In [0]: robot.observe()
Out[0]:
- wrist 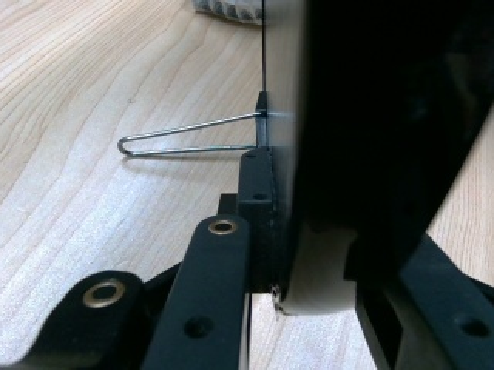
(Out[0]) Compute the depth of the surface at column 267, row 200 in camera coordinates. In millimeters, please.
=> around 86 mm
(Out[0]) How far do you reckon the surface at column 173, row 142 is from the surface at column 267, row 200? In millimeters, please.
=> around 110 mm
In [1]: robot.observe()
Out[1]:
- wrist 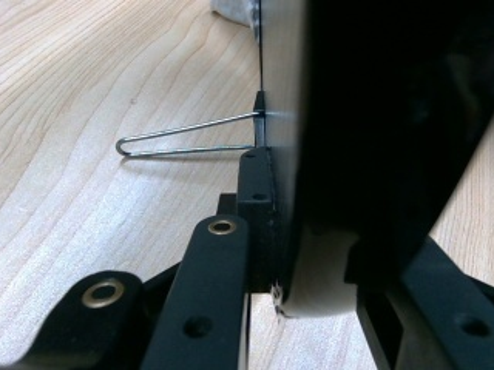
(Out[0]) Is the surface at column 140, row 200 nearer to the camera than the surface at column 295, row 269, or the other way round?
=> the surface at column 295, row 269
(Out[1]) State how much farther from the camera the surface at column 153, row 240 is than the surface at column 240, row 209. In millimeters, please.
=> around 66 mm
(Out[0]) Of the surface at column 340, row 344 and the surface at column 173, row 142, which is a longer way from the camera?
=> the surface at column 173, row 142
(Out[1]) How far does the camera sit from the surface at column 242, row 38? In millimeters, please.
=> around 242 mm
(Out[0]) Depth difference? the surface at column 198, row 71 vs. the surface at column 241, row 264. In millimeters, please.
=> around 150 mm
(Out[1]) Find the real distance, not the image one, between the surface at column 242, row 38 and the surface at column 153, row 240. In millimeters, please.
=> around 164 mm
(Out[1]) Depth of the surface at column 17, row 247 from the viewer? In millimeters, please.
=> around 143 mm
